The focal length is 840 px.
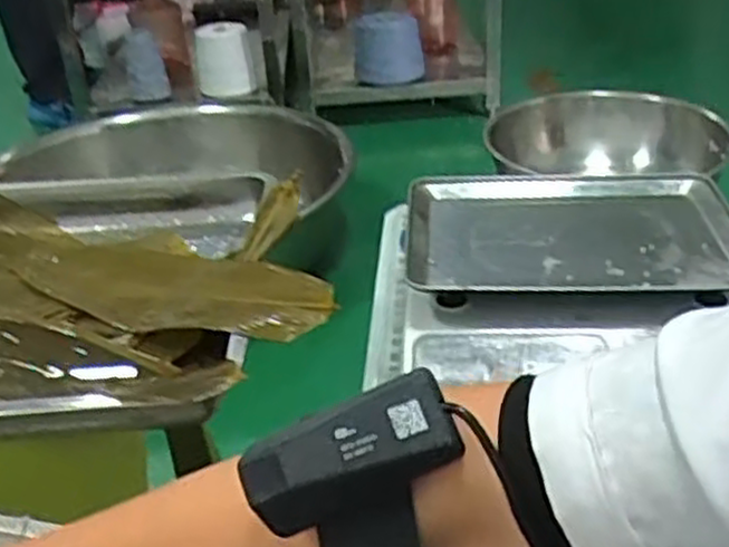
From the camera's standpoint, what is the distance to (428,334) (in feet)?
2.49

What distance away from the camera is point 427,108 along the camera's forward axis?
8.205ft

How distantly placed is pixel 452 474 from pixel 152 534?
115 mm

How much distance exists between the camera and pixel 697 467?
230 mm

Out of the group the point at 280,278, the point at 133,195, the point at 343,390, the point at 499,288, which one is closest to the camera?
the point at 280,278

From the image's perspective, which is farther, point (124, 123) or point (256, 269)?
point (124, 123)

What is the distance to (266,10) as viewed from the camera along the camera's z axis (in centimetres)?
246.1

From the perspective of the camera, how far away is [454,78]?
232.3 centimetres

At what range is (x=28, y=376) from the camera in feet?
2.09

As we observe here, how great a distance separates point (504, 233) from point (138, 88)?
169.3 cm

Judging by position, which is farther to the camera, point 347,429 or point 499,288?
point 499,288

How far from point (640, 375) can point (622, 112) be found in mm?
968

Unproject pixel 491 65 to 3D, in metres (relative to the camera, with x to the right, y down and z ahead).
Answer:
(0.358, -0.586, 2.348)

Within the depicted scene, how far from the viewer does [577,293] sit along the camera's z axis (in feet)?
2.42

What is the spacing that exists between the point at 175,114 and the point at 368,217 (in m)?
0.59

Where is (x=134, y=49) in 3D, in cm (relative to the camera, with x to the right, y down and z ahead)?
(-61.7, -60.1, 227.2)

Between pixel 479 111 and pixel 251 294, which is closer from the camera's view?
pixel 251 294

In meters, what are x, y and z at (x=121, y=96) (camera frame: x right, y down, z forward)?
(-0.673, -0.489, 2.340)

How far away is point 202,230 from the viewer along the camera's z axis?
88.5cm

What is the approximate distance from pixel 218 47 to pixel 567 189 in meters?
1.57

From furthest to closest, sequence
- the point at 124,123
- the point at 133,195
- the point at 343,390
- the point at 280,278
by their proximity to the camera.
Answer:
the point at 124,123, the point at 343,390, the point at 133,195, the point at 280,278

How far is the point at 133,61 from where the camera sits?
228.1 cm

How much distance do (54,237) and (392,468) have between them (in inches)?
27.76
